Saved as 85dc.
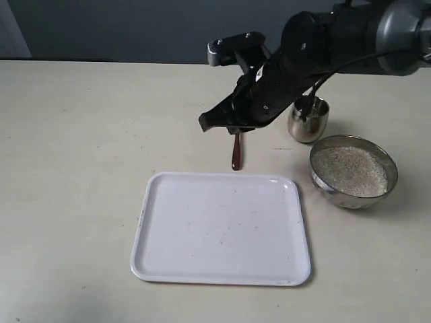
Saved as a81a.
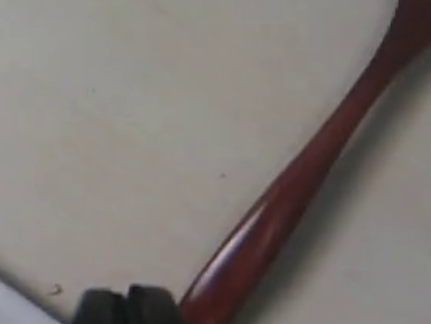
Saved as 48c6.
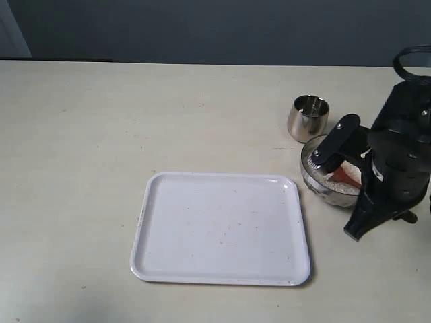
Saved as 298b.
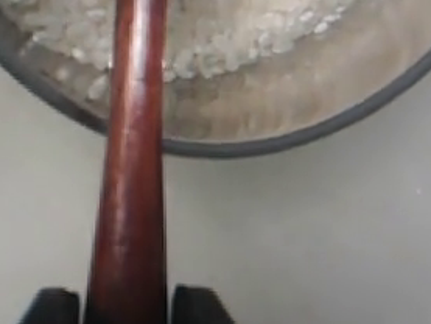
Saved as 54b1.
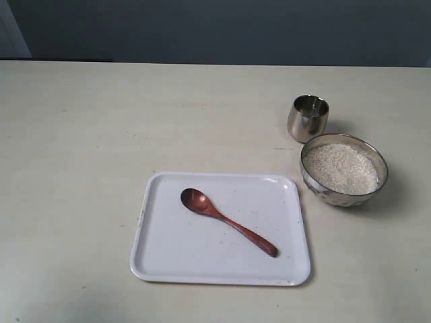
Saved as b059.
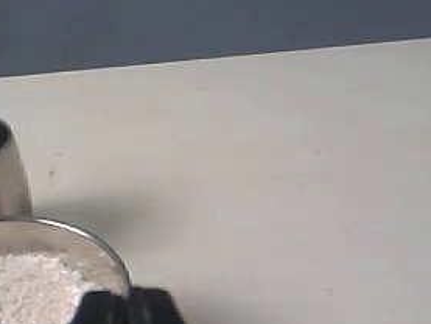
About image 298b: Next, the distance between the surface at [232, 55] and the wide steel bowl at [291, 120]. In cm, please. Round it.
Around 2 centimetres.

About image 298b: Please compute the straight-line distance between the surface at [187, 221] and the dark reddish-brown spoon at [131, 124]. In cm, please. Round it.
approx 13 centimetres

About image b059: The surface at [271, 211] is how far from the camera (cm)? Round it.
It's about 49 centimetres away.

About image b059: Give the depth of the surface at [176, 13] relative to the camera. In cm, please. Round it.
Approximately 93 centimetres.

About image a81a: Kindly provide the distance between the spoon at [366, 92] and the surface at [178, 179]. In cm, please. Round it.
My estimate is 6 centimetres.

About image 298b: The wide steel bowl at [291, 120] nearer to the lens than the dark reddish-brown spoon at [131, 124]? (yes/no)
no

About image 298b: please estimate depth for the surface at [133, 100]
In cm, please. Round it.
The surface at [133, 100] sits about 10 centimetres away.

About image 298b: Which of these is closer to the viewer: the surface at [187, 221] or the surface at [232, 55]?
Looks like the surface at [232, 55].

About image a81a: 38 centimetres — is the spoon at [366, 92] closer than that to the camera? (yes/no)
yes

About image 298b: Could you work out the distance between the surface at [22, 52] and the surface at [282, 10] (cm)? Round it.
~6 centimetres

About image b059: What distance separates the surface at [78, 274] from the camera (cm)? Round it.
37 centimetres, roughly.

